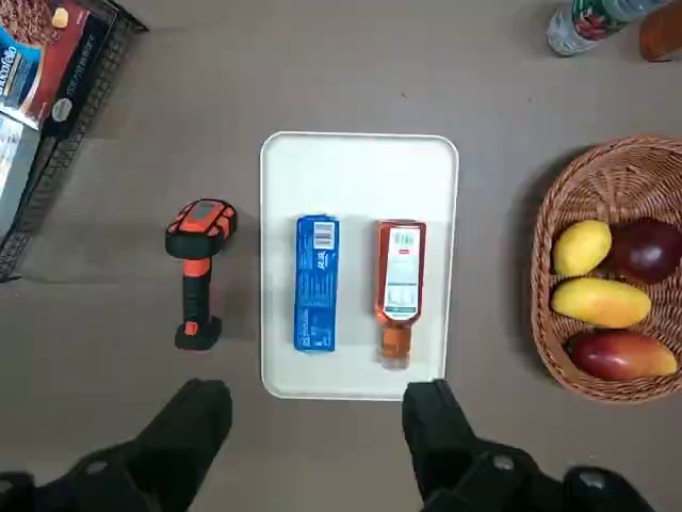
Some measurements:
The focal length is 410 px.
Is the separation between the point at 181,128 and the camera under 200 millimeters?
Answer:
no
Tell me how far into the scene the point at 276,80 sits, measured from the camera. Report lengths in mm. No need to be exact.
Answer:
Close to 547 millimeters.
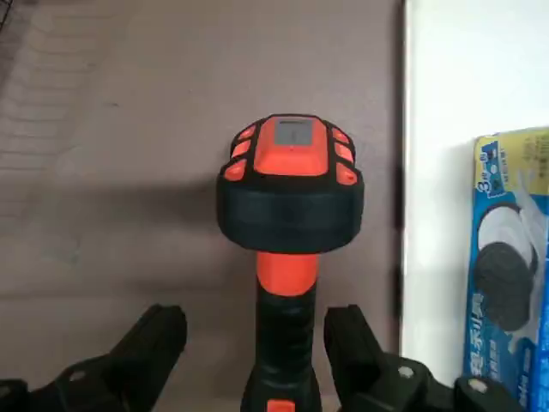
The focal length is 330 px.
Is the separation between the point at 422,299 and the camera under 100 millimeters?
Answer:
no
Tell me how far into the scene the point at 188,261 sits, measured from the camera. Report lengths in mm. No need to be exact.
Answer:
Close to 238 millimeters.
